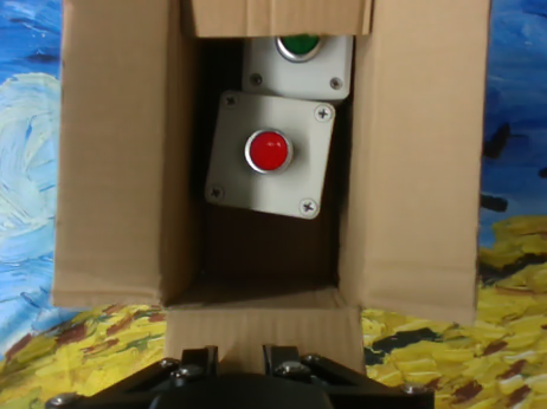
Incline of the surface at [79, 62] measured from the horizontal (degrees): 17
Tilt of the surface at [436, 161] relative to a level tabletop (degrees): 33
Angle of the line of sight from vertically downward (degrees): 1
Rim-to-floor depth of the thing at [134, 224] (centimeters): 15.6
